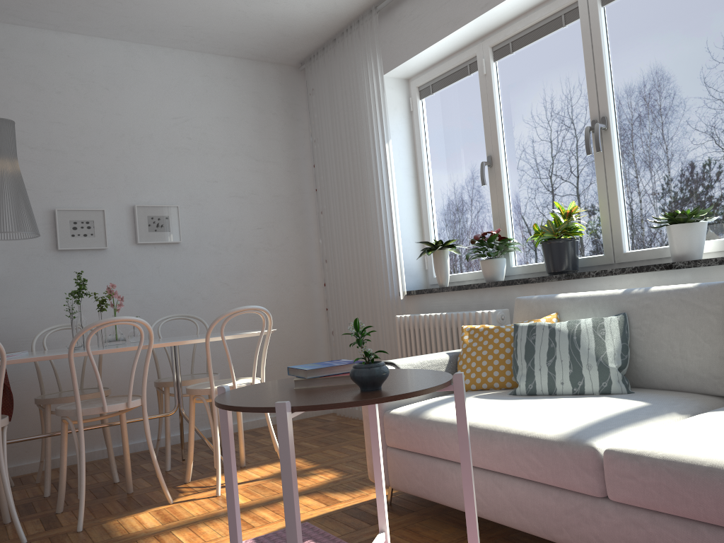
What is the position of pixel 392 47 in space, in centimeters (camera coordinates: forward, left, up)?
(426, -21, 160)

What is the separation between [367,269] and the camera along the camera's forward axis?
4515 mm

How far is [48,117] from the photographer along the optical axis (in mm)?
4189

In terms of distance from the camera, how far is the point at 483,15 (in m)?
3.57

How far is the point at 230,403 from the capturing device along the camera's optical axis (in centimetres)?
148

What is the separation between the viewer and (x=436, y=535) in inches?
91.4

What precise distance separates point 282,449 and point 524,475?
3.16 feet

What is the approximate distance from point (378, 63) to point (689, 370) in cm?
289

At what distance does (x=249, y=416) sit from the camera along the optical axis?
4.80m

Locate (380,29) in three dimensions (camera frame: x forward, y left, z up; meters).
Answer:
(4.36, -0.13, 1.76)

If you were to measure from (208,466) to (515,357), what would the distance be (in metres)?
2.08

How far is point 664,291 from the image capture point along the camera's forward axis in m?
2.40

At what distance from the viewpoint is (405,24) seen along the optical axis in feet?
13.5

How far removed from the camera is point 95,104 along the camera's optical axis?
14.3 ft

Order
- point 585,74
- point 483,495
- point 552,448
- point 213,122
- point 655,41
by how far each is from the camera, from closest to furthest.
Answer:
point 552,448, point 483,495, point 655,41, point 585,74, point 213,122

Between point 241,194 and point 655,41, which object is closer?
point 655,41

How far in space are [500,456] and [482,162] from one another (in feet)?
7.30

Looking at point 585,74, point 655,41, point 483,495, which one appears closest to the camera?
point 483,495

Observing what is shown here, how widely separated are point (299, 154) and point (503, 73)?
6.54 feet

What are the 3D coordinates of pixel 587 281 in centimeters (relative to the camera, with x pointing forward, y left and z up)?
(307, -110, 1)

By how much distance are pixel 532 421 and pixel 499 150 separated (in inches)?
85.6

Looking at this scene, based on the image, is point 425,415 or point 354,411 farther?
point 354,411

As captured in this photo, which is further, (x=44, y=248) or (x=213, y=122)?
(x=213, y=122)
